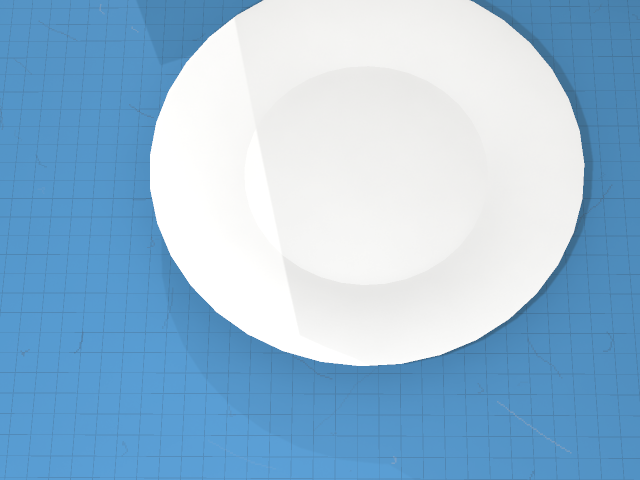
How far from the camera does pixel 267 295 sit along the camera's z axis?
67.6 centimetres

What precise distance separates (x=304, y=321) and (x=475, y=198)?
0.104 metres

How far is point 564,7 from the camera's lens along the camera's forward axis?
748 millimetres

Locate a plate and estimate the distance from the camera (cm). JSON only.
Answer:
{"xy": [366, 175], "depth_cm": 70.8}

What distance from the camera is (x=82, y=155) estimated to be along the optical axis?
720 mm

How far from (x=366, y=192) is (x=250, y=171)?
0.187 ft

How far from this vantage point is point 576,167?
0.693m

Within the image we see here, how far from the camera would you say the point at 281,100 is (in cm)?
72.6

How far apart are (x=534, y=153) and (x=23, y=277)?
249 millimetres

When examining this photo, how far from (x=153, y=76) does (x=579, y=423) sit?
0.885 feet

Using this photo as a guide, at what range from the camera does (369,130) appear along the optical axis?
718 millimetres

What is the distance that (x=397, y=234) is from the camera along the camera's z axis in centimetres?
69.5

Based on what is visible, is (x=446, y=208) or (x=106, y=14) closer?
(x=446, y=208)

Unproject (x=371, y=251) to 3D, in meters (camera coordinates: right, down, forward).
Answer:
(0.024, 0.005, 0.692)

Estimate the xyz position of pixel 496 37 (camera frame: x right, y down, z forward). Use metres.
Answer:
(0.087, -0.100, 0.724)

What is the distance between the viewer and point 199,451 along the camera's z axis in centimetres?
65.9

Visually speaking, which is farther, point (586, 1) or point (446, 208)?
point (586, 1)

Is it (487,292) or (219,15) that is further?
(219,15)
